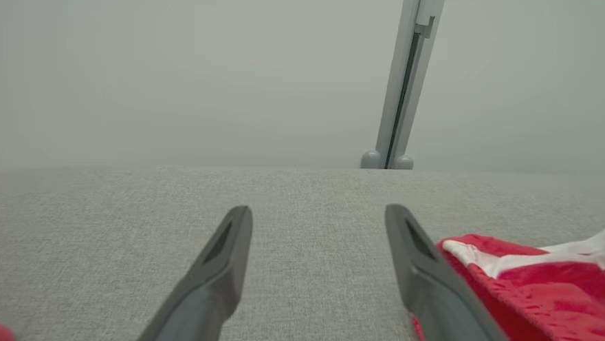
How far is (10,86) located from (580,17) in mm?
1032

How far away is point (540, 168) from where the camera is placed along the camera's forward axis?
2.388 ft

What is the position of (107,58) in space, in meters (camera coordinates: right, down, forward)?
(-0.338, -0.193, 0.616)

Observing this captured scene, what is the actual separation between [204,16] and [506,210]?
21.26 inches

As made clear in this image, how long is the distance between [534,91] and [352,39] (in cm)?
38.0

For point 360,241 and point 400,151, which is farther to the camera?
point 400,151

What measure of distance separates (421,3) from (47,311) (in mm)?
635

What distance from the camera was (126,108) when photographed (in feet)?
2.171

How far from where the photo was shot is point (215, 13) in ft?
1.917

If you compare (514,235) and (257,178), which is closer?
(514,235)

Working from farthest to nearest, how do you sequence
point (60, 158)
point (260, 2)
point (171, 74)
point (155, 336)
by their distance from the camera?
point (60, 158) → point (171, 74) → point (260, 2) → point (155, 336)

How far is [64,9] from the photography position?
57.6cm

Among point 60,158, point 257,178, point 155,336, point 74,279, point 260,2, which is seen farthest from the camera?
point 60,158

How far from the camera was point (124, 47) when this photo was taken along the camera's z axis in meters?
0.607

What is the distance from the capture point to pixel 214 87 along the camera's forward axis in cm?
64.5

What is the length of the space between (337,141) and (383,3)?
0.870ft

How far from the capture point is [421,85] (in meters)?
0.640

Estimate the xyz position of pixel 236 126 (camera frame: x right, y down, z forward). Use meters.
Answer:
(-0.129, -0.086, 0.686)

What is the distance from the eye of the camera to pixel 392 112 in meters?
0.681

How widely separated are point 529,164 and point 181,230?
29.87 inches

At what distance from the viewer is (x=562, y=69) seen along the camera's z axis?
62.0 centimetres

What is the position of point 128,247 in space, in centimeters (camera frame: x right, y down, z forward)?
(-12.7, 5.7, 25.2)

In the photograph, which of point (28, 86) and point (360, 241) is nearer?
point (360, 241)
